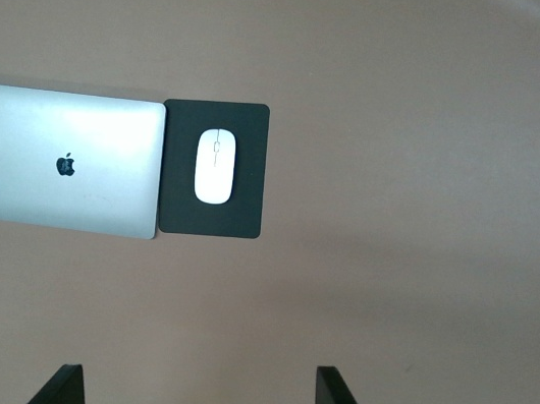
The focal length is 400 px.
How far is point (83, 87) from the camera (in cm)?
60.6
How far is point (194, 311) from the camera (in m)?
0.661
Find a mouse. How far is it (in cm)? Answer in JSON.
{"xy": [217, 143], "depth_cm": 60.6}
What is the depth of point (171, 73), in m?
0.598
